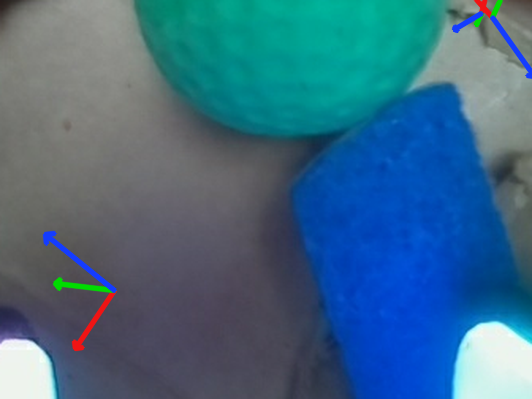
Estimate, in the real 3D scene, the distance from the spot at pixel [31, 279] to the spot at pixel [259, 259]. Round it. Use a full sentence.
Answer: The real-world distance between the spot at pixel [31, 279] and the spot at pixel [259, 259] is approximately 0.04m.
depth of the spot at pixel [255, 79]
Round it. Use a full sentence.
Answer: In camera coordinates, the spot at pixel [255, 79] has a depth of 0.06m.
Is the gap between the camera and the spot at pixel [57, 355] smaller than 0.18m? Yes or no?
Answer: yes
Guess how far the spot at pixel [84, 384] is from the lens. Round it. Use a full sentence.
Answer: The spot at pixel [84, 384] appears at a camera distance of 0.10m.
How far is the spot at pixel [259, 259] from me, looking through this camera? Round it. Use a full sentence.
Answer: In this image, the depth of the spot at pixel [259, 259] is roughly 0.09m.
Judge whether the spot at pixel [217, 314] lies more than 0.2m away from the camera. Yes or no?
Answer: no
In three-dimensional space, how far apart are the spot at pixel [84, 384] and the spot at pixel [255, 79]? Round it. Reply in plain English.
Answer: Straight-line distance, the spot at pixel [84, 384] to the spot at pixel [255, 79]: 0.07m.
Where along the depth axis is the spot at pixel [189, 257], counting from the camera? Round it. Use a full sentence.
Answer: From the lens, the spot at pixel [189, 257] is about 0.09m away.
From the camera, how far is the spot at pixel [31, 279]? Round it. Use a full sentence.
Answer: The spot at pixel [31, 279] is at a depth of 0.09m.
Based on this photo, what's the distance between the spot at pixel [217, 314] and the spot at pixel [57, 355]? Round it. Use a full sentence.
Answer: The real-world distance between the spot at pixel [217, 314] and the spot at pixel [57, 355] is approximately 0.03m.
